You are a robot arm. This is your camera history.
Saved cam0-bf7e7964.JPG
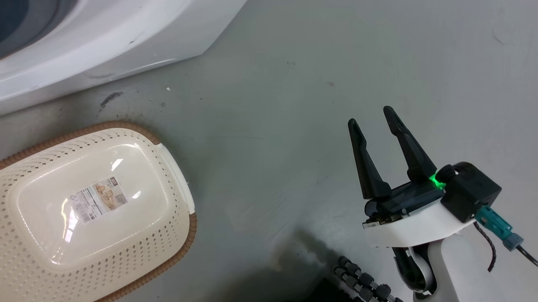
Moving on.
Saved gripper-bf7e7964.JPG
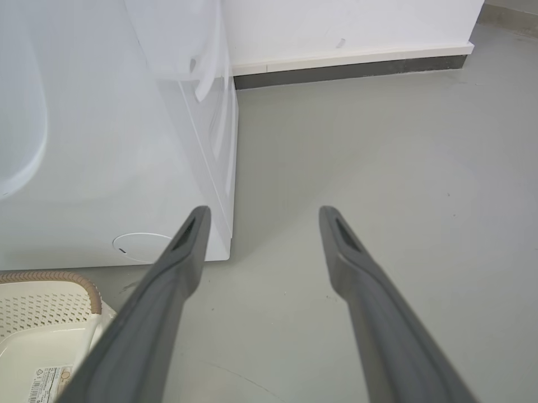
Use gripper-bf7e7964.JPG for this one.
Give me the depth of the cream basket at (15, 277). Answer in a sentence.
I'd estimate 34.2 centimetres.
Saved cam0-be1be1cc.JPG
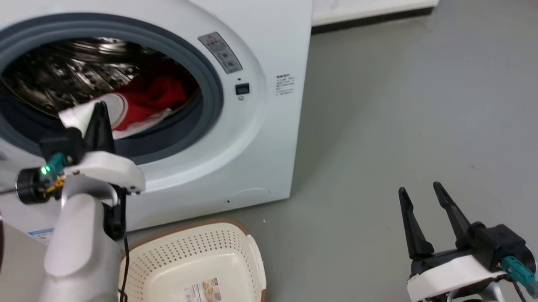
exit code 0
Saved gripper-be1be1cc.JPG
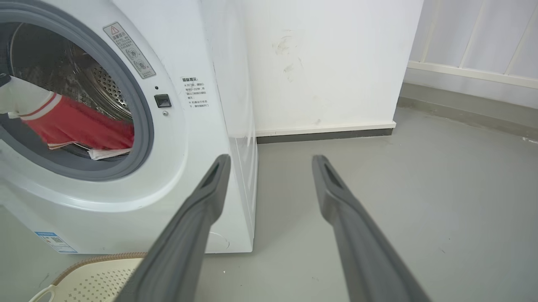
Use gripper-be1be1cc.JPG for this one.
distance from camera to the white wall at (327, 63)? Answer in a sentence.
The white wall at (327, 63) sits about 85.5 centimetres away.
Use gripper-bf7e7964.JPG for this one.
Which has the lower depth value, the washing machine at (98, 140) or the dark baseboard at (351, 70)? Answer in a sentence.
The washing machine is closer to the camera.
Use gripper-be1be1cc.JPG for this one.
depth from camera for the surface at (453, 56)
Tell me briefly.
Roughly 114.0 centimetres from the viewpoint.
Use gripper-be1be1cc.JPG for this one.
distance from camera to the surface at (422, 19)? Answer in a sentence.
It's roughly 112.8 centimetres from the lens.
